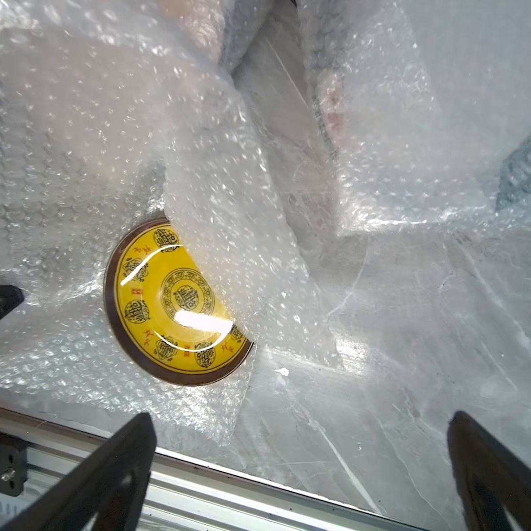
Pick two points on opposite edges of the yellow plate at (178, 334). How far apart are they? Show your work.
Physical span ≈ 14.9 cm
Edges: (118, 245), (212, 381)
Apparent span = √((212 - 118)² + (381 - 245)²) = 165 px
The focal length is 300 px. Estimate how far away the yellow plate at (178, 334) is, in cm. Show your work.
Depth = focal length · physical span / apparent span = 300 · 14.9 / 165 = 27.1 cm
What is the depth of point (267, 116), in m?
0.254
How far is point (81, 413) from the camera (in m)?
0.338
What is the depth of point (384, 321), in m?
0.272
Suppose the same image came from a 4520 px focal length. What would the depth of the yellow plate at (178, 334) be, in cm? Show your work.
Depth = focal length · physical span / apparent span = 4520 · 14.9 / 165 = 408.2 cm
